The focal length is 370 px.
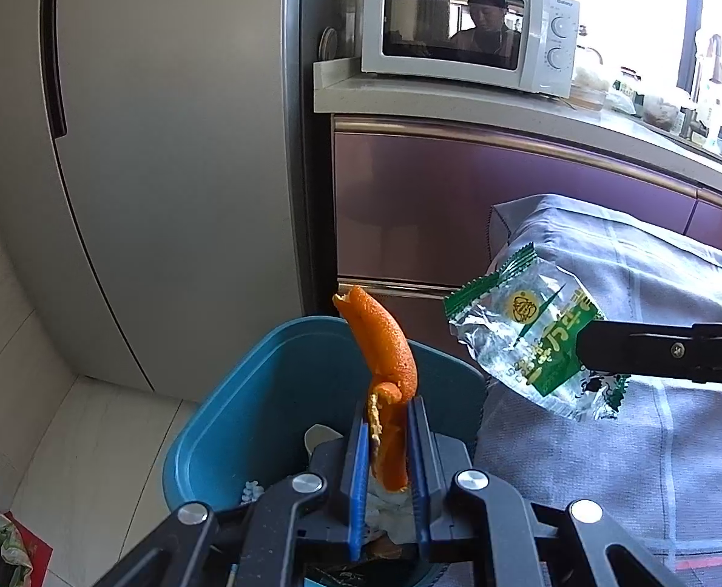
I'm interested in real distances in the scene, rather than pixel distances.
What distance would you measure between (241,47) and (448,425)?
533 mm

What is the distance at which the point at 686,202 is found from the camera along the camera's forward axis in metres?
0.52

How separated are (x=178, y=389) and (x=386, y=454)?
3.307 ft

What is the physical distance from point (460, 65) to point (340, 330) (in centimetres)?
63.8

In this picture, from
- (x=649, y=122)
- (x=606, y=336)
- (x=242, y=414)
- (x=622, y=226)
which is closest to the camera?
(x=606, y=336)

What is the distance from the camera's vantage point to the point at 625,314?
0.23m

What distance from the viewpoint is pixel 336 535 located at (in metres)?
0.07

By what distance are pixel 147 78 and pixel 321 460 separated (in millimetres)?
627

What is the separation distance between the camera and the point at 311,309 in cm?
74.9

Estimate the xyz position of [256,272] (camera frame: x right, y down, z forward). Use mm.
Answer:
(-190, -40, 661)

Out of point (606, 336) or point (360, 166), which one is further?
point (360, 166)

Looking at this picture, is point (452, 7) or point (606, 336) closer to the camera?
point (606, 336)

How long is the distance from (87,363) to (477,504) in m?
1.30

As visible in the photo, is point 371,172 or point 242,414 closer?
point 242,414

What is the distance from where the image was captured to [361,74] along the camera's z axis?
0.73 meters

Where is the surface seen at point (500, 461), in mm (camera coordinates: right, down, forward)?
(71, 86, 168)

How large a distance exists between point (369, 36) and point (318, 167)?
311 millimetres

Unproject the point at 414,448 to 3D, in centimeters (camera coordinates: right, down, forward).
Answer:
(1.4, 4.1, 9.3)

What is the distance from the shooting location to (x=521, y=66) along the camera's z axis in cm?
60.7

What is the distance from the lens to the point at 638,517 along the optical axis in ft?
0.38

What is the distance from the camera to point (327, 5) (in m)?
0.56

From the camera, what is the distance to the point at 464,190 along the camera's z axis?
61.1 centimetres

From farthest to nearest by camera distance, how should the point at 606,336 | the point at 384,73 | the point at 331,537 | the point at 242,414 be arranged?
the point at 384,73, the point at 242,414, the point at 606,336, the point at 331,537
